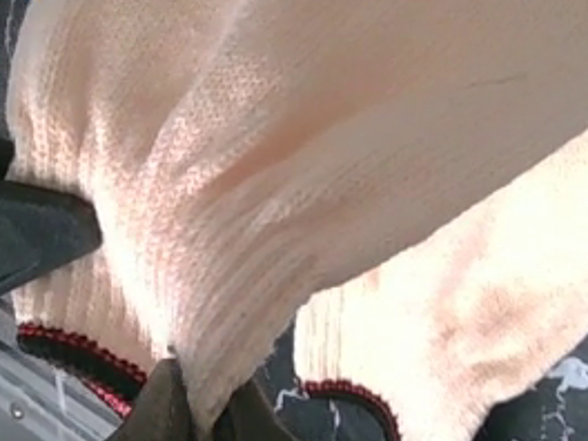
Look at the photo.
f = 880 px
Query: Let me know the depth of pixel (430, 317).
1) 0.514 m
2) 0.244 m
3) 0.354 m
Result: 2) 0.244 m
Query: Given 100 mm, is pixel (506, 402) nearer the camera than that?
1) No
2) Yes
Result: 1) No
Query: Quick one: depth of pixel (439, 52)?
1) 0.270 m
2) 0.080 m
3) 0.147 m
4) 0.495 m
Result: 3) 0.147 m
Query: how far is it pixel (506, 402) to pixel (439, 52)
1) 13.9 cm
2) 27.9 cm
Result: 1) 13.9 cm
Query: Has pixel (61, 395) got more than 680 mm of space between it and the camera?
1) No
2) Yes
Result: 1) No
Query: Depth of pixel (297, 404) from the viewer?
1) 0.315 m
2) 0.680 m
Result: 1) 0.315 m
